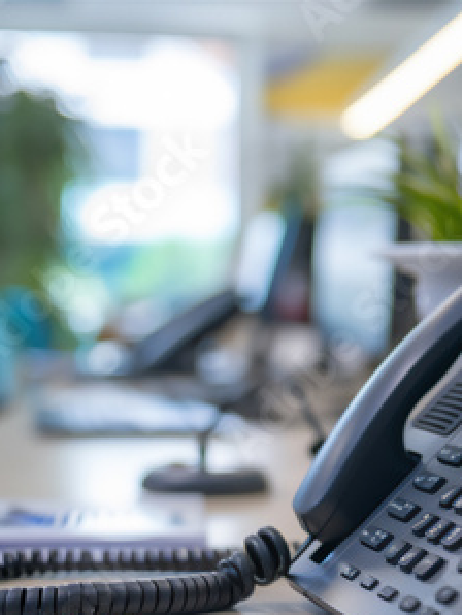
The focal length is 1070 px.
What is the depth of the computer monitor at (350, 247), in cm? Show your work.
Edges: (371, 139), (358, 349)
Real size ≈ 35.0 cm
Apparent size = √((371 − 358)² + (349 − 139)²) = 210 px
Depth = focal length × real size ÷ apparent size = 1070 × 35.0 ÷ 210 = 178.3 cm
